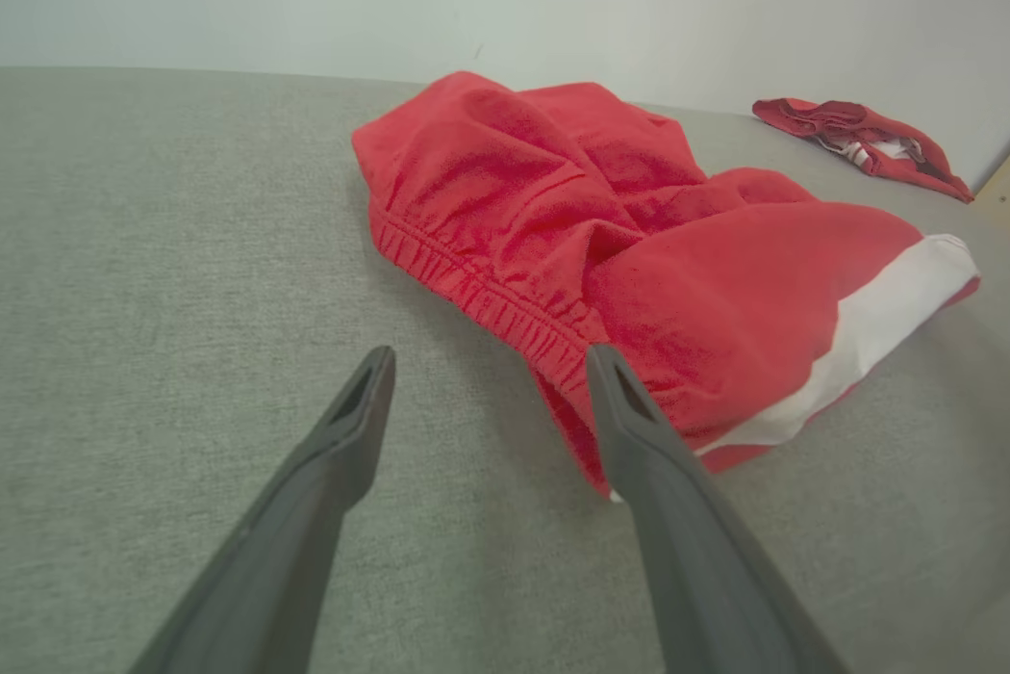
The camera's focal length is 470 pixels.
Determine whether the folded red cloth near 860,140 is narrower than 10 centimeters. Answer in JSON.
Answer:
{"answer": true}
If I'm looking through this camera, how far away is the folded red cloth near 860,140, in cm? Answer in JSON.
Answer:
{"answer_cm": 44.5}
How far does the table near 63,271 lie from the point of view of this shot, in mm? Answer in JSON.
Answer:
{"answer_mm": 179}
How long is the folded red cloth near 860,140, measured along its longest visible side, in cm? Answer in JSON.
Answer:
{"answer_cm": 22.5}
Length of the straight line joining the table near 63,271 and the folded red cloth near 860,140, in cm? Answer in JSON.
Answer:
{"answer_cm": 62.3}
